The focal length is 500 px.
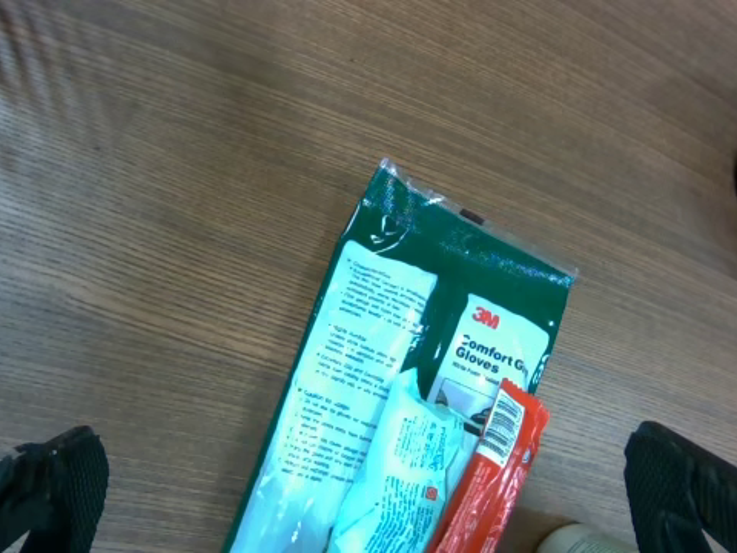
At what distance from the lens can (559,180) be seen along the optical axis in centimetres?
31.7

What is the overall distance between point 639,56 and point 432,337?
10.62 inches

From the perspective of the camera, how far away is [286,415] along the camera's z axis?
22.8cm

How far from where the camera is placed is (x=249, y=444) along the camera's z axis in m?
0.23

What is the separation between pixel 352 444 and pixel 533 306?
0.419 feet

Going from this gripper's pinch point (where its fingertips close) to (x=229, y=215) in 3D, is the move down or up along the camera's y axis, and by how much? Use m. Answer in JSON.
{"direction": "up", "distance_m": 0.064}

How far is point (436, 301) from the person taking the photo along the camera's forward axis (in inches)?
10.19

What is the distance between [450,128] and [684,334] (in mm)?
212

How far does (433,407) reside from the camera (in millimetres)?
230

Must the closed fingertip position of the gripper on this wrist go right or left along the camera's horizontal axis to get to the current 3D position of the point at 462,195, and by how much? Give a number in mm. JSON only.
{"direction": "right", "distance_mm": 56}

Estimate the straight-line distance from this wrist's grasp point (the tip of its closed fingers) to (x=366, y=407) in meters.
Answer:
0.14

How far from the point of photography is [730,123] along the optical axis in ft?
1.24

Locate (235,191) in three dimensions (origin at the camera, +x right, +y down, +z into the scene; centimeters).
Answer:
(-6.6, -4.3, 24.9)

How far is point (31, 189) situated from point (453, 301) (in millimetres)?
206

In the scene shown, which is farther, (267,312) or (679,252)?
(679,252)

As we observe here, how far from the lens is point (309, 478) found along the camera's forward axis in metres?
0.23

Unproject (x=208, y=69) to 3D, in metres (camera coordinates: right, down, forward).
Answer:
(-0.082, -0.105, 0.253)

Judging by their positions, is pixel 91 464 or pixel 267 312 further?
pixel 267 312

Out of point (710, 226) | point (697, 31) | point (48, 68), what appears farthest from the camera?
point (697, 31)

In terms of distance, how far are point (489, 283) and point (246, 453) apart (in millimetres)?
151

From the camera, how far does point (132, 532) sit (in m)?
0.21

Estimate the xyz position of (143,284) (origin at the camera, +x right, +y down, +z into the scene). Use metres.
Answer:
(-0.104, 0.004, 0.230)

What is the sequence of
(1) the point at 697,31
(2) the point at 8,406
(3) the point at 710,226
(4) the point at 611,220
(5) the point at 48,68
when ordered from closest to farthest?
(2) the point at 8,406 → (5) the point at 48,68 → (4) the point at 611,220 → (3) the point at 710,226 → (1) the point at 697,31

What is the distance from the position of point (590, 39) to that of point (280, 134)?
0.23m

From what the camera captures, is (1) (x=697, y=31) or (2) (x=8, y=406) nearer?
(2) (x=8, y=406)

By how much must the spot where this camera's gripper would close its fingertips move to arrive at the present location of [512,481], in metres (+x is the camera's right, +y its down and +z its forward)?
(0.066, 0.058, 0.128)

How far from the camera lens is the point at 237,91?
25.7 cm
